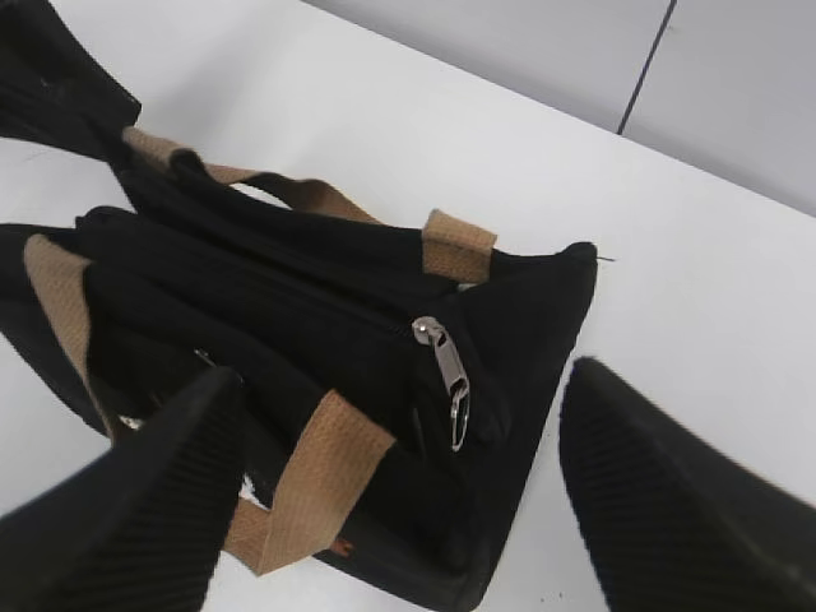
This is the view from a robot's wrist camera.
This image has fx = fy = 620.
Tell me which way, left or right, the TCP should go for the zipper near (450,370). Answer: right
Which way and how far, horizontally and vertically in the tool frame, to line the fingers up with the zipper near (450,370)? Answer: 1.6 cm right, then 3.5 cm down
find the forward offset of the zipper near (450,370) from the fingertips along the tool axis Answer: around 7.1 cm
